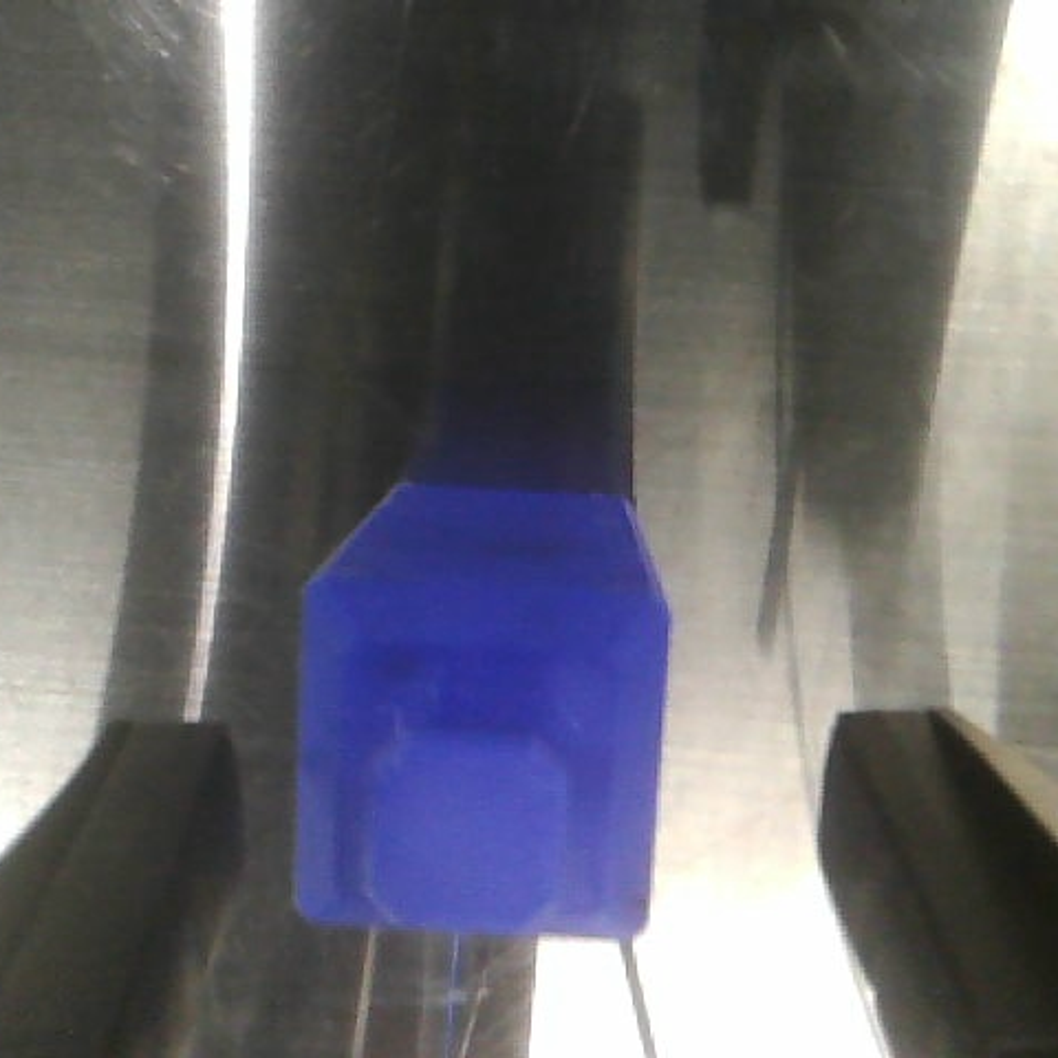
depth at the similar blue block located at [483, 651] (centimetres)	12.8
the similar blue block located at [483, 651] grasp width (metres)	0.043
